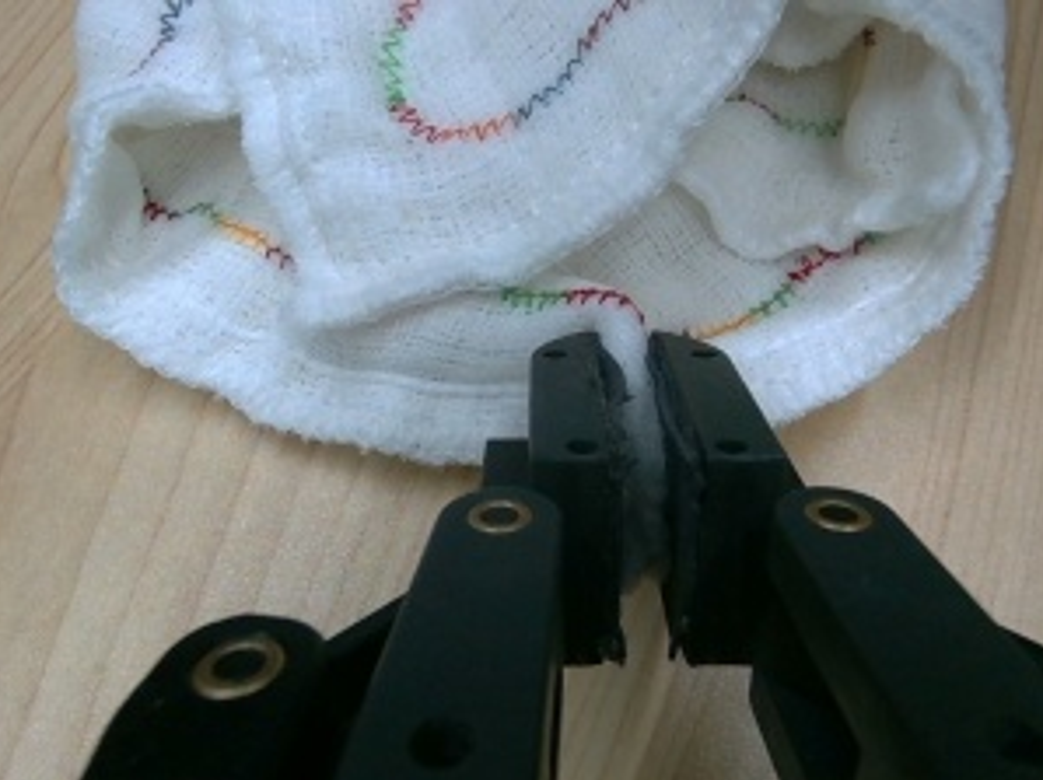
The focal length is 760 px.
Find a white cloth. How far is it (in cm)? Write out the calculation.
Pixel: (404, 183)
Edge pixels: (57, 230), (988, 230)
Size in pixels = 988 - 57 = 931 px
Physical size ≈ 13.0 cm
Depth = focal length × physical size / size in pixels = 760 × 13.0 / 931 = 10.6 cm
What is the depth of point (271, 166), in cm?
10.8
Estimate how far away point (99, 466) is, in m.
0.12
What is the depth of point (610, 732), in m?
0.10
